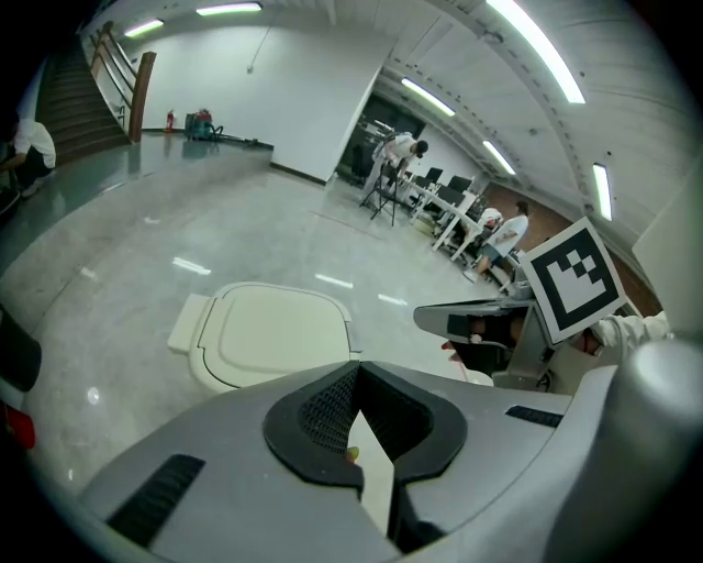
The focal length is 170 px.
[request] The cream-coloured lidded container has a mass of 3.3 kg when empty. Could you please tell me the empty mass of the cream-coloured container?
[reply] 3.3 kg
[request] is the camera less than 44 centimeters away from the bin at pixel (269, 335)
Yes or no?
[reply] yes
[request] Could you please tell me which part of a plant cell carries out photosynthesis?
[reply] The chloroplast
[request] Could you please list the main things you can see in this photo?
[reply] I can see a cream-coloured lidded container, a black-and-white square marker, a staircase, a fire extinguisher, desks with monitors, a few people and part of a grey gripper.
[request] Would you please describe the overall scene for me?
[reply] This is a wide, fisheye view of a large indoor room with a shiny grey floor, white walls and bright strip lights on the ceiling. A cream-coloured lidded container stands just beyond a grey gripper, and a black-and-white marker is on the right. In the background there are people near desks with monitors, and a staircase rises on the left.
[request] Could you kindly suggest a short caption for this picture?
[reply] A gripper's fisheye view of a cream lidded container in a spacious, brightly lit workspace.
